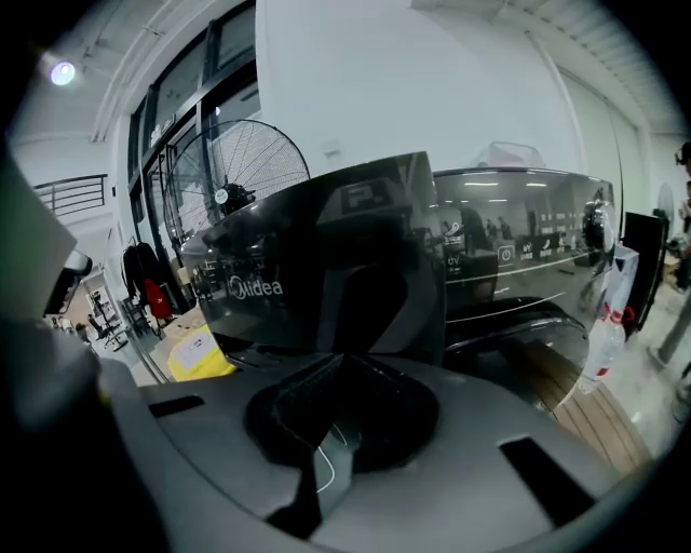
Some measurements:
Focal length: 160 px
Point [248, 217] and point [364, 169]: distance?
A. 14.7 cm
B. 9.3 cm
=> B
Say the depth of point [206, 345].
A. 25.6 cm
B. 43.3 cm
=> B
Tell me the distance between the camera and point [471, 142].
A. 62.6 cm
B. 115.8 cm
C. 214.0 cm
=> A
Which is closest to the camera between point [222, 199] and point [327, 148]?
A. point [327, 148]
B. point [222, 199]
=> B
What's the camera's distance to point [364, 169]?
A. 9.0 cm
B. 15.6 cm
=> A
How far is point [206, 345] located from point [222, 199]?
A. 13.9 cm
B. 28.6 cm
C. 58.8 cm
=> C
